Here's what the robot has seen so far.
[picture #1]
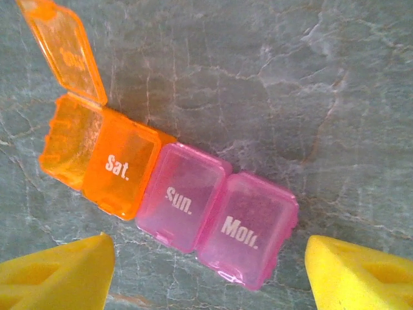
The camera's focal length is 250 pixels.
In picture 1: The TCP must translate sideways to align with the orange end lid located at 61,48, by 55 millimetres left.
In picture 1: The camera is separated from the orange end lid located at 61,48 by 92 millimetres.
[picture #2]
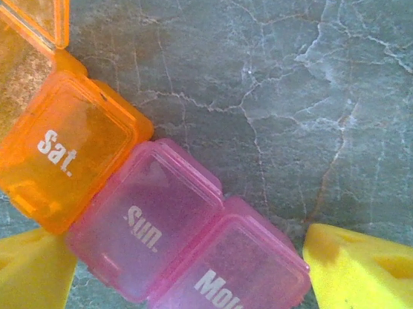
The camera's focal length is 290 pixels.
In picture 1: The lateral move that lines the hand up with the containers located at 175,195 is 14 millimetres left.
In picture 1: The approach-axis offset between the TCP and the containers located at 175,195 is 15 millimetres.
